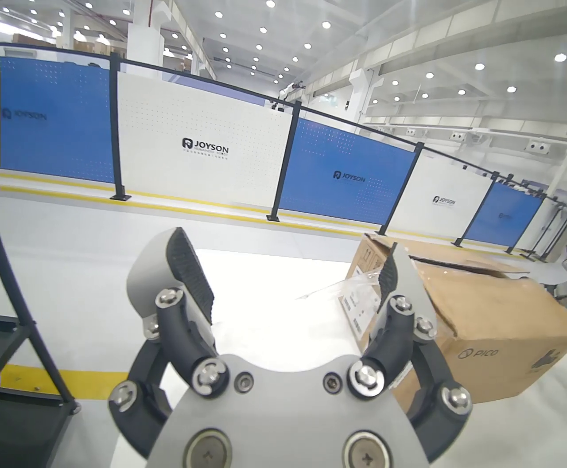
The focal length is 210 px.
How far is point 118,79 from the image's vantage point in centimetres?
153.4

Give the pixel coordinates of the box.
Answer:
(478, 310)

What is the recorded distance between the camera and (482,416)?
29.5 centimetres

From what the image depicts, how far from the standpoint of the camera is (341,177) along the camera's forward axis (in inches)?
92.17

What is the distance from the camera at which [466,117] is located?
727.8 cm

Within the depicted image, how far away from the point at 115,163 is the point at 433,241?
3.840 m

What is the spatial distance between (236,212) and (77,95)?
1.557 metres

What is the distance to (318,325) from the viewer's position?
398 mm

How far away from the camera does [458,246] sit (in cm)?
308.8

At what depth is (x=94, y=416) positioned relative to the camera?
0.628 meters

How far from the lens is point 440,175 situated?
2546 mm

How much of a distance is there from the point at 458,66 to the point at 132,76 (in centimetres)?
962.7

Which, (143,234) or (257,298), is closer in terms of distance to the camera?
(257,298)

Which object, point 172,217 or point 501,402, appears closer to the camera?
point 501,402

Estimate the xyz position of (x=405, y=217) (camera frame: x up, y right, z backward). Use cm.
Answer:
(22.4, 154.0, -276.7)

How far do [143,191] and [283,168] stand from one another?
4.524 ft

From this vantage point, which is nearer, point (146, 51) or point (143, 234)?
point (143, 234)

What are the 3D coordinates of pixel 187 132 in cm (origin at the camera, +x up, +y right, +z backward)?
(89.9, -90.0, -183.1)
